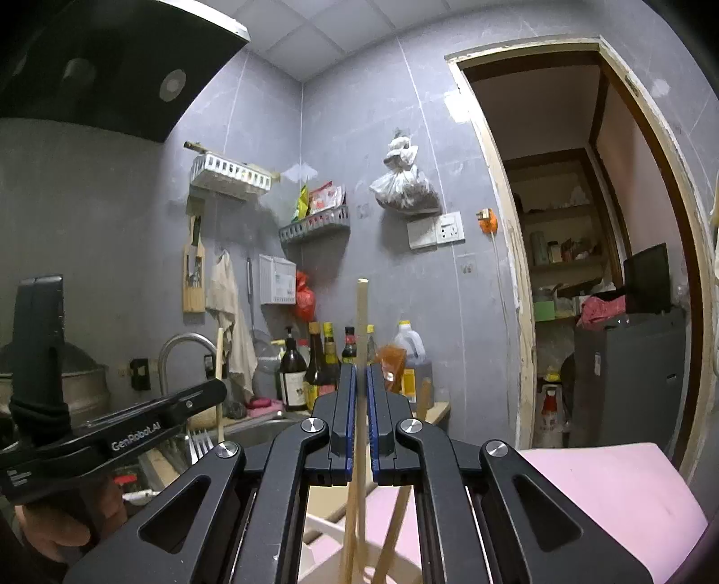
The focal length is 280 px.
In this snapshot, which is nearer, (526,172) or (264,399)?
(264,399)

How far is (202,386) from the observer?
166mm

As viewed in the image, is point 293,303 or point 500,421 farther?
point 293,303

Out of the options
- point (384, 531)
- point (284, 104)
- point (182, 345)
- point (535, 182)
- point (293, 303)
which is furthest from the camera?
point (535, 182)

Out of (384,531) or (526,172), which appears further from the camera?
(526,172)

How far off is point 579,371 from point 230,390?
5.113 ft

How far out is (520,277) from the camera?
25.64 inches

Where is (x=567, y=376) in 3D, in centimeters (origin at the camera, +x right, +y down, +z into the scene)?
(125.8, 45.4, 125.2)

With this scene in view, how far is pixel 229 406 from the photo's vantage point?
69.6 cm

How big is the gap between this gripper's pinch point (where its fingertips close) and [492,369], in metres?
0.675

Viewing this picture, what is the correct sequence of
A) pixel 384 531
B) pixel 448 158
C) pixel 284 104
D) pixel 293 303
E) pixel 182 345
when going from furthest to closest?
pixel 284 104 → pixel 293 303 → pixel 448 158 → pixel 182 345 → pixel 384 531

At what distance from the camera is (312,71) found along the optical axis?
107.3 centimetres

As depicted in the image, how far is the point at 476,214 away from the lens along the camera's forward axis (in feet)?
2.319

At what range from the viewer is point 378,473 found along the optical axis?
0.067 meters

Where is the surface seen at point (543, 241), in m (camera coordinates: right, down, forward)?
(1.335, -0.422, 1.612)

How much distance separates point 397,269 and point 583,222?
1692 millimetres

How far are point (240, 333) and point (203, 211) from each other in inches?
15.25

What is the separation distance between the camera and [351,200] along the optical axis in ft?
3.098

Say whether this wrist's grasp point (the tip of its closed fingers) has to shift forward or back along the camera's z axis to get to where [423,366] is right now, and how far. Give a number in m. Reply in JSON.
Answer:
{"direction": "forward", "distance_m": 0.574}

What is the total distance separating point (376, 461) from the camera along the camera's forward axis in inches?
2.75

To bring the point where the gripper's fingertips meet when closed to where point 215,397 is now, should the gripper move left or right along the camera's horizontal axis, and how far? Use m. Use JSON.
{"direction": "left", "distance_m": 0.102}

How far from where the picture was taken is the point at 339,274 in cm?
96.1

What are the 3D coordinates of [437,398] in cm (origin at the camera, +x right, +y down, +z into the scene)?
(23.8, 28.7, 75.1)

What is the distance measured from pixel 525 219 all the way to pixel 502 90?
0.949 m

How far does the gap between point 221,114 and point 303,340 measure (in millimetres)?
896

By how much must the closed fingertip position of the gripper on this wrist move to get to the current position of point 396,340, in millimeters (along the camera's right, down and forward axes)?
(110, 76, 633)

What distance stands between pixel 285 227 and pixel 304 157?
38.5 cm
